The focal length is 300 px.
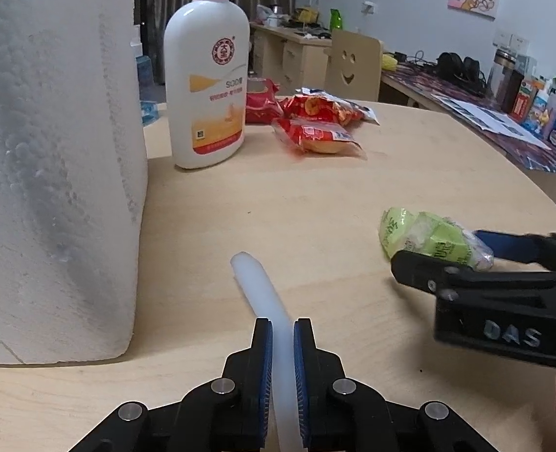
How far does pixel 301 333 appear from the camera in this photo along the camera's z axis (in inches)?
4.15

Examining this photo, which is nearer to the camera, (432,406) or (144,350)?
(432,406)

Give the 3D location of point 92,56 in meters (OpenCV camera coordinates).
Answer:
(-0.072, -0.068, 0.087)

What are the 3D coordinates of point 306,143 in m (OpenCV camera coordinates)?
(0.027, -0.079, 0.277)

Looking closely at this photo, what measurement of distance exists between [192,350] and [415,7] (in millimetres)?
1795

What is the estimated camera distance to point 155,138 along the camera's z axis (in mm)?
300

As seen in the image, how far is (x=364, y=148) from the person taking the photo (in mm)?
321

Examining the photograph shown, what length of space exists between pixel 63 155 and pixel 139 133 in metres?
0.144

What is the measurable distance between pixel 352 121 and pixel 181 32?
26.5 centimetres

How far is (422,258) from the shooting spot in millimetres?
136

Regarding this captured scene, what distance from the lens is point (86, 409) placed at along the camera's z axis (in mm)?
101

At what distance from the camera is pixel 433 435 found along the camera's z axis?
0.051 meters

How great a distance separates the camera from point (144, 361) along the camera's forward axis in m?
0.125

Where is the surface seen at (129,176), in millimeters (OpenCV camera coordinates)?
(-87, -30, 160)

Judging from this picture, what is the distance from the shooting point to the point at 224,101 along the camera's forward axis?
0.754 feet

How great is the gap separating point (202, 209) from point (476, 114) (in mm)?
706

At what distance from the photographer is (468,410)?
0.369 feet

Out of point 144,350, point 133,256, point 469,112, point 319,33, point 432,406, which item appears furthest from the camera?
point 319,33

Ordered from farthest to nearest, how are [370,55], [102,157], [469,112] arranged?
[370,55], [469,112], [102,157]

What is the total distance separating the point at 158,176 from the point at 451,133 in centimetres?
44.6

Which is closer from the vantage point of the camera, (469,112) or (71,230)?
(71,230)

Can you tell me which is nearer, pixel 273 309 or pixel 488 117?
pixel 273 309

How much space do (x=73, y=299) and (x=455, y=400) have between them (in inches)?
7.13
